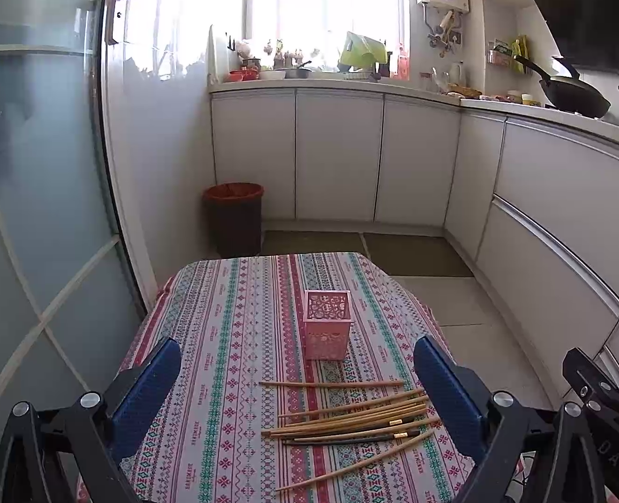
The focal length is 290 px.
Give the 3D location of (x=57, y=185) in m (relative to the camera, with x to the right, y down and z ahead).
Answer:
(-0.379, -0.104, 0.301)

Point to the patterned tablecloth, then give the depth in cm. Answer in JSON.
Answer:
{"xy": [224, 357], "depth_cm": 47.0}

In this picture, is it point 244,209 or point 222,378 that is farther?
point 244,209

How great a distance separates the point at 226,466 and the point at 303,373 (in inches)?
8.01

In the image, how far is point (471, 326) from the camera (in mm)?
905

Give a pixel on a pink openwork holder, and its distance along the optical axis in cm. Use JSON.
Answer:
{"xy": [327, 324], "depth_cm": 42.9}

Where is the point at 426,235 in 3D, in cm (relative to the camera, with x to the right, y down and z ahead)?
(65.4, -9.1, 151.7)

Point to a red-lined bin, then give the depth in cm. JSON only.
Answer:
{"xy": [234, 217], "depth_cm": 116.4}

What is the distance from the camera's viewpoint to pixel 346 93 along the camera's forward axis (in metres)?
1.158

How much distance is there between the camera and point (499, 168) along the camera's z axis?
91.1 centimetres

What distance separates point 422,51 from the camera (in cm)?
144.9

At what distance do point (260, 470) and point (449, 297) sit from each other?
1.001 meters

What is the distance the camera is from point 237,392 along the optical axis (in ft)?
1.334

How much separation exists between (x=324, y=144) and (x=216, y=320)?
1001mm

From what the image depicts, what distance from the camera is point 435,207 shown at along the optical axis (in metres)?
1.418

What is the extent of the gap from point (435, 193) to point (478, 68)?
92.2 cm

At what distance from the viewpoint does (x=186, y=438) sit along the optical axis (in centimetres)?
32.0

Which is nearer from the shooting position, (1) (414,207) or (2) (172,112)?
(2) (172,112)

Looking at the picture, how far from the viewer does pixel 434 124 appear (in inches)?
47.45

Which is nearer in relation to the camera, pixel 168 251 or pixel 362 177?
pixel 168 251
